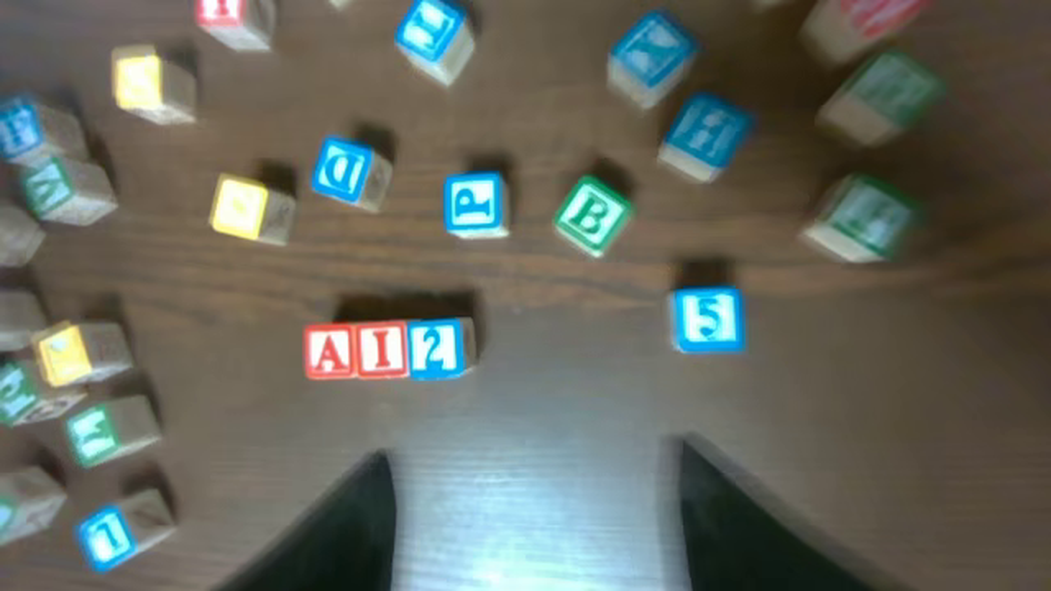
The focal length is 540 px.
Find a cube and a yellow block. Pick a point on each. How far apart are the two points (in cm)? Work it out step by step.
Cube: pixel (593, 215), depth ≈ 27.1 cm
Yellow block: pixel (238, 210), depth ≈ 30.3 cm
Gap in the image plane ≈ 19.8 cm
Depth gap = 30.3 − 27.1 = 3.2 cm
Distance = √(gap in the image plane² + depth gap²) = √(19.8² + 3.2²) = 20.1 cm
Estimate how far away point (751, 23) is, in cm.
29.1
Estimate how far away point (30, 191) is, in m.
0.326
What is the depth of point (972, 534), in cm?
26.6
